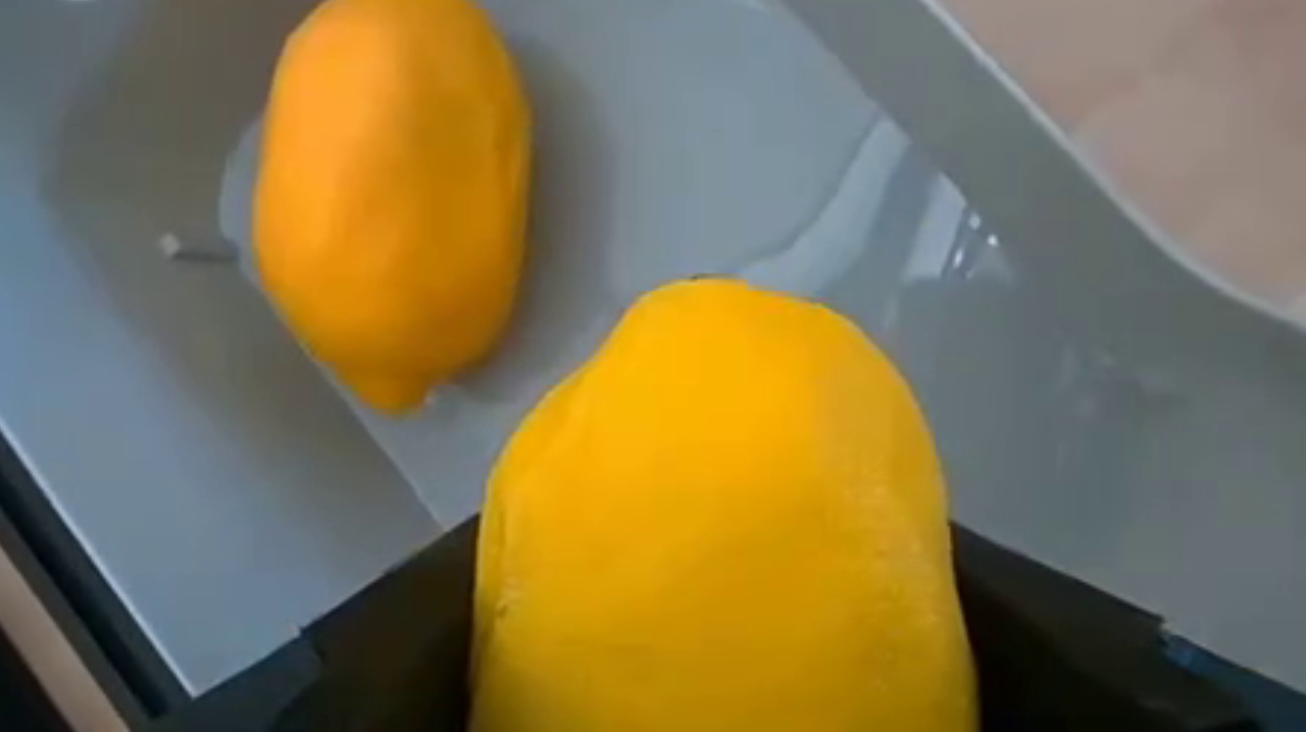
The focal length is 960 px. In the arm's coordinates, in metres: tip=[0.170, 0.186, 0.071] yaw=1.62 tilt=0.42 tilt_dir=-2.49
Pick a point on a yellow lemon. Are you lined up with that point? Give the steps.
Yellow lemon: at (728, 715)
Where the gripper would land: (701, 572)
Offset right in the picture ~ 0.008 m
Offset up in the picture ~ -0.002 m
Picture right, in the arm's axes = (cos(yaw), sin(yaw)) = (cos(1.62), sin(1.62)) = (-0.049, 0.999)
Picture up, in the arm's axes = (-sin(yaw), cos(yaw)) = (-0.999, -0.049)
Move = offset right * picture right + offset up * picture up = 0.008 * (-0.049, 0.999) + (-0.002) * (-0.999, -0.049) = (0.002, 0.008) m
New position = tip + move = (0.170, 0.186) + (0.002, 0.008) = (0.172, 0.194) m
Length of the move = sqrt(0.002**2 + 0.008**2) = 0.008 m
Lined up (within 0.02 m)? 0.008 < 0.02, so yes
